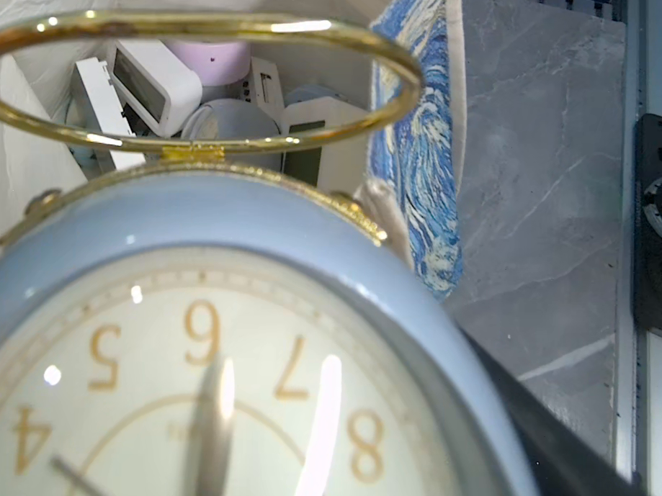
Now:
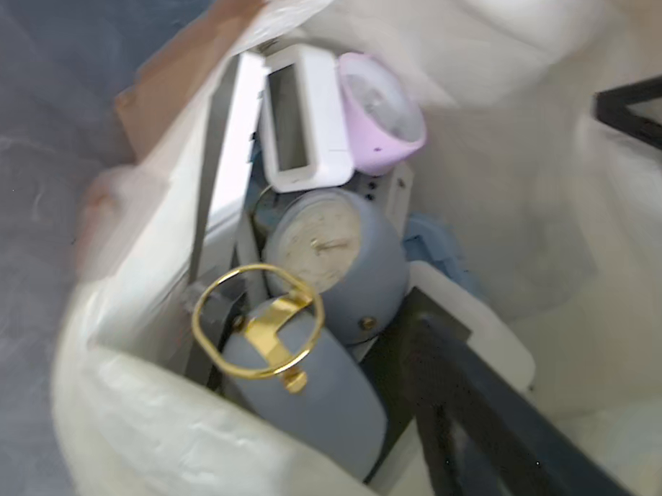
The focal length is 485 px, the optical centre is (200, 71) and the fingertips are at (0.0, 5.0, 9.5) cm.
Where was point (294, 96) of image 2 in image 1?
[132, 67]
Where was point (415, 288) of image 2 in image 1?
[289, 127]
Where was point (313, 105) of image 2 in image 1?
[141, 61]
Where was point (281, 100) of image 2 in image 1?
[130, 77]
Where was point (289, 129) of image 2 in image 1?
[143, 90]
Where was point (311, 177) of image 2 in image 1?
[169, 108]
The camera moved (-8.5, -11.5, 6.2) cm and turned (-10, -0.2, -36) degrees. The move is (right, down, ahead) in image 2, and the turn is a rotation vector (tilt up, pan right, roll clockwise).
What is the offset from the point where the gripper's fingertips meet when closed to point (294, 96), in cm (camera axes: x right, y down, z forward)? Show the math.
Same point in image 1: (132, 67)
Lens distortion: small
With the camera's turn undone = (132, 67) rotated by (10, 0.2, 36) degrees = (174, -53)
Disparity in y = -53 − 96 = -149 px
Pixels from centre = -53 − 71 = -124 px
Depth = (focal length × move down − pixels from centre × move ahead) / disparity = (485 × (-11.5) − (-124) × 6.2) / (-149) = (-5577.5 − (-768.8)) / (-149) = -4808.7 / (-149) = 32.3 cm
Right of the camera = (x − centre x) × depth / focal length = (294 − 200) × 32.3 / 485 = 6.3 cm
Down from the camera = (y − centre y) × depth / focal length = (96 − 71) × 32.3 / 485 = 1.7 cm
Offset = (right, down, depth) − fingertips = (6.3, 1.7, 32.3) − (0.0, 5.0, 9.5) = (6.3, -3.3, 22.8) cm
If I closed now, would that point be between the fingertips? no
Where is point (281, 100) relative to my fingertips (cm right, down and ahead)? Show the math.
Same point in image 1: (130, 77)
Lens distortion: small
With the camera's turn undone = (130, 77) rotated by (10, 0.2, 36) degrees = (166, -46)
Disparity in y = -46 − 100 = -146 px
Pixels from centre = -46 − 71 = -117 px
Depth = (focal length × move down − pixels from centre × move ahead) / disparity = (485 × (-11.5) − (-117) × 6.2) / (-146) = (-5577.5 − (-725.4)) / (-146) = -4852.1 / (-146) = 33.2 cm
Right of the camera = (x − centre x) × depth / focal length = (281 − 200) × 33.2 / 485 = 5.5 cm
Down from the camera = (y − centre y) × depth / focal length = (100 − 71) × 33.2 / 485 = 2.0 cm
Offset = (right, down, depth) − fingertips = (5.5, 2.0, 33.2) − (0.0, 5.0, 9.5) = (5.5, -3.0, 23.7) cm
If I closed now, would that point be between the fingertips? no
